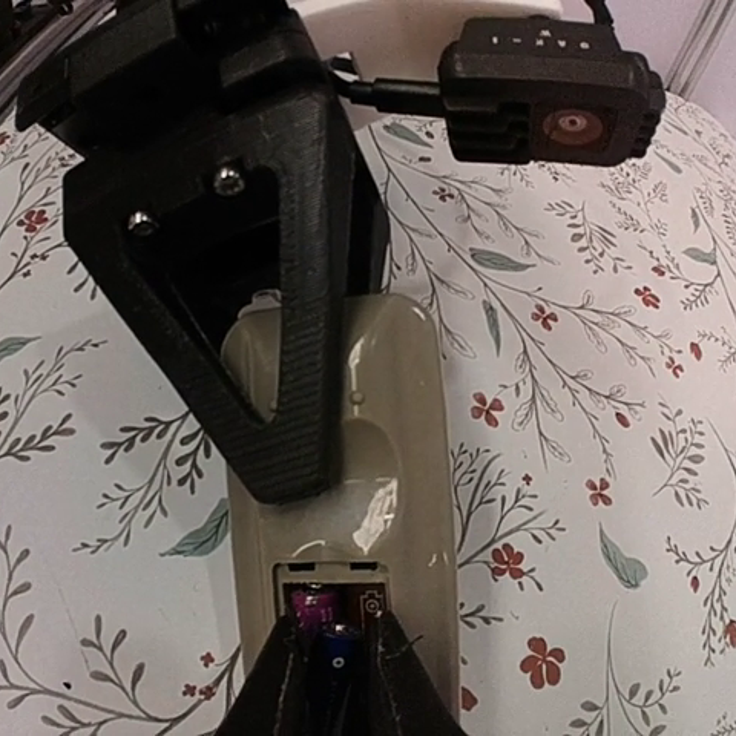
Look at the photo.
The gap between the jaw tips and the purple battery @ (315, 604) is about 0.3 in.
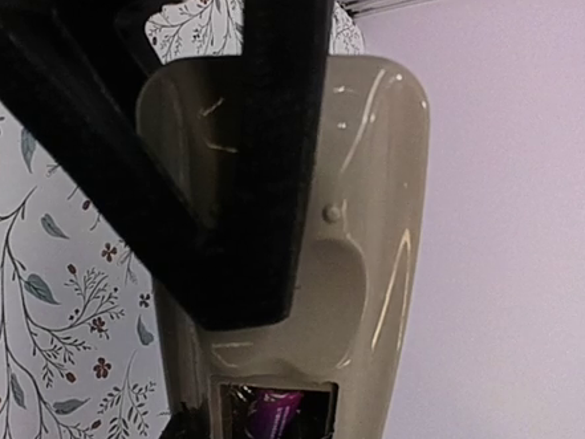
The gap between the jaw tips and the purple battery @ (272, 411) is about 0.8 in.
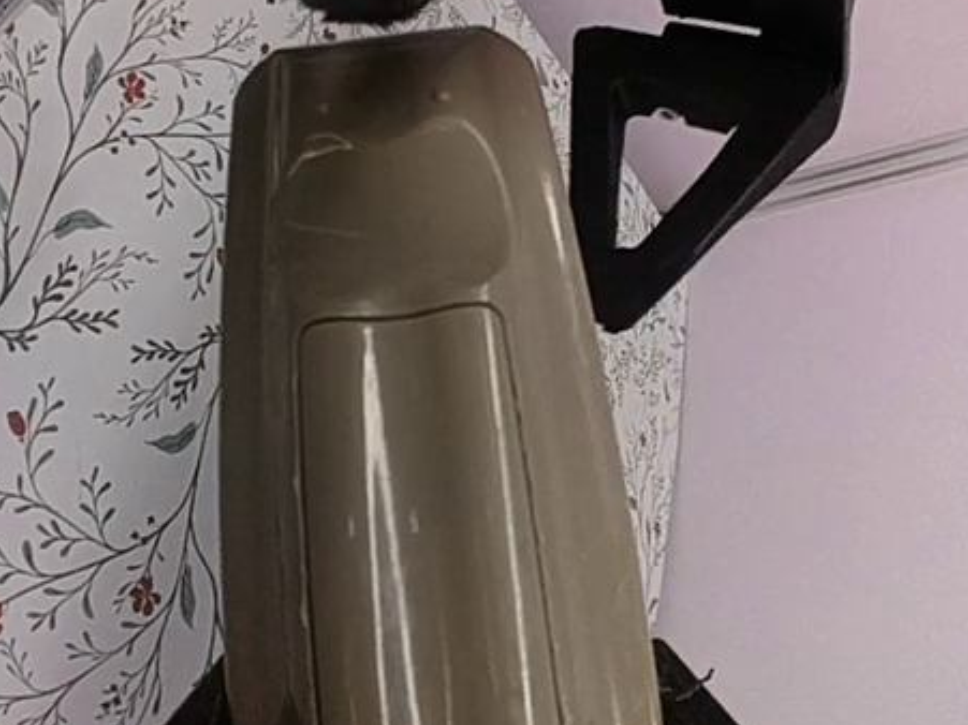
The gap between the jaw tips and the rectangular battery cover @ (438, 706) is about 1.3 in.
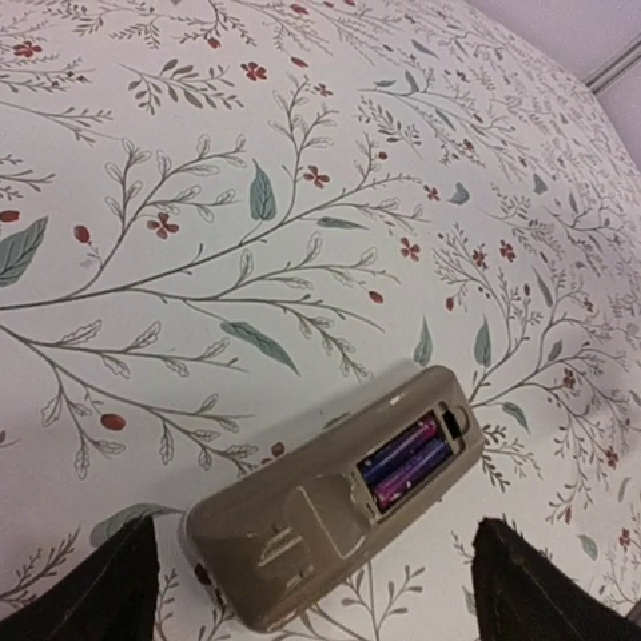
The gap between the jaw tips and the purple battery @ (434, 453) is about 3.5 in.
